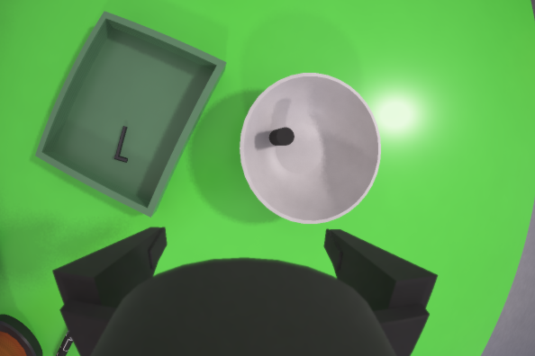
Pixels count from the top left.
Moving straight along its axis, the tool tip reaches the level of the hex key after 0.135 m.
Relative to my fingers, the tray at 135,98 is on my left.
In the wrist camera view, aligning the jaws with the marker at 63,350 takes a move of 0.227 m to the left and 0.212 m down.
